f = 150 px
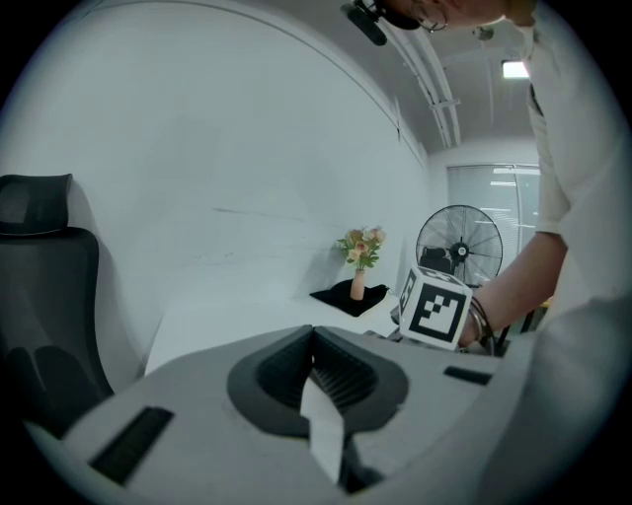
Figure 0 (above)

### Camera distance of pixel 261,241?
around 18.7 in

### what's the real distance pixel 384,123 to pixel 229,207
around 53.7 in

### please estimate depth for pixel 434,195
around 76.7 in

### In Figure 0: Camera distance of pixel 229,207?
around 15.7 in

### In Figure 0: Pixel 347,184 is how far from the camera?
around 28.0 in

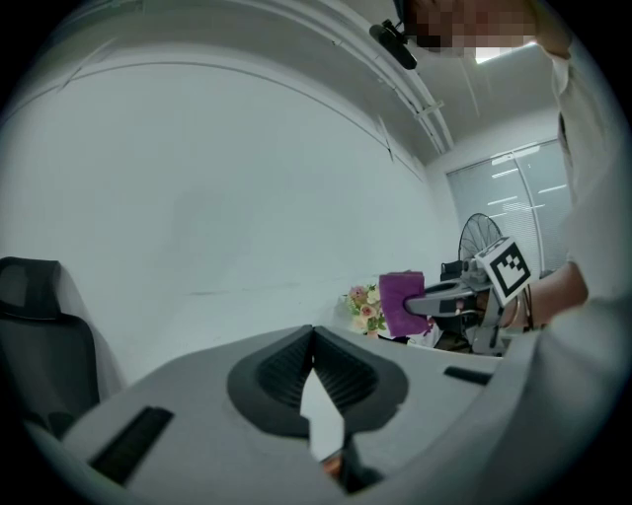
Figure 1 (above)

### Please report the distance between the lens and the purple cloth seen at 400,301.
around 8.2 in

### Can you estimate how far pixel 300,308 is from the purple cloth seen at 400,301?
around 14.1 in

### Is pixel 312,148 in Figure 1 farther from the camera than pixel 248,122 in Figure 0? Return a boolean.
true

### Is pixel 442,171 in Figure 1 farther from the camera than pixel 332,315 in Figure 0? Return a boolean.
true

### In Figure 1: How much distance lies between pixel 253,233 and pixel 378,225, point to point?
around 26.8 in

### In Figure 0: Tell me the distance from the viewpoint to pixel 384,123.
around 37.2 in

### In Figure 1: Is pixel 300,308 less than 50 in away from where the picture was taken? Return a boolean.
true

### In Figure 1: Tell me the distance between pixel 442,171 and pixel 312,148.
around 96.4 in

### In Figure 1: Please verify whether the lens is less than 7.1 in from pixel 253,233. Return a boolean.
false

